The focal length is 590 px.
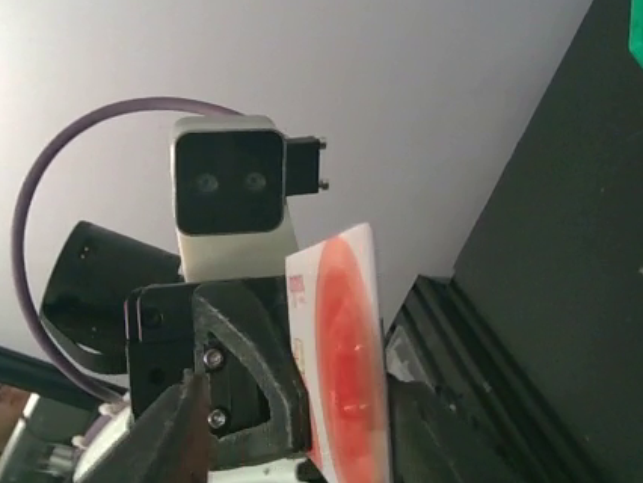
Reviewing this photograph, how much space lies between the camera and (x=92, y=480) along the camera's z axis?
62 mm

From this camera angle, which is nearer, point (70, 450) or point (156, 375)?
point (156, 375)

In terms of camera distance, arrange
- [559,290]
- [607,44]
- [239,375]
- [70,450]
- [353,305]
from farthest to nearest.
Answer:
1. [70,450]
2. [607,44]
3. [559,290]
4. [239,375]
5. [353,305]

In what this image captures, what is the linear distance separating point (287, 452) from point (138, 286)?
155mm

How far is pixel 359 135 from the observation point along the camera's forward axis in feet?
2.196

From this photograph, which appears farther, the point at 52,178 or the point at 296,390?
the point at 52,178

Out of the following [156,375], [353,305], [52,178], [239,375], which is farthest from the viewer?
[52,178]

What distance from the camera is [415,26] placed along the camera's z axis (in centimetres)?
63.4

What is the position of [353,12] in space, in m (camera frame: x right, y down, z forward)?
(0.035, -0.245, 0.624)

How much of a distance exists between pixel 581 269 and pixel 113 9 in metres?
0.512

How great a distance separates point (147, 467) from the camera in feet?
0.214

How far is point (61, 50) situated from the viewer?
606 mm

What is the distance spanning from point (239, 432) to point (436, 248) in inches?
22.03

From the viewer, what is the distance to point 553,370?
454 mm

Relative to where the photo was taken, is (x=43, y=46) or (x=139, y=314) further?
(x=43, y=46)

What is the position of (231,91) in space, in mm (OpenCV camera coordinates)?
(-99, -165, 635)

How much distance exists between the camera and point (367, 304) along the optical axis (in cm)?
10.3

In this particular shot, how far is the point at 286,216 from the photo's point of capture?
0.766 ft

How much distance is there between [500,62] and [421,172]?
148 mm

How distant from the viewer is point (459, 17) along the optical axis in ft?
2.084

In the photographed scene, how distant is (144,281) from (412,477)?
0.750 ft

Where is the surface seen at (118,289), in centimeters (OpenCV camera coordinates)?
(-9.8, 2.3, 28.1)

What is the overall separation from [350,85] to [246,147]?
1.499 ft
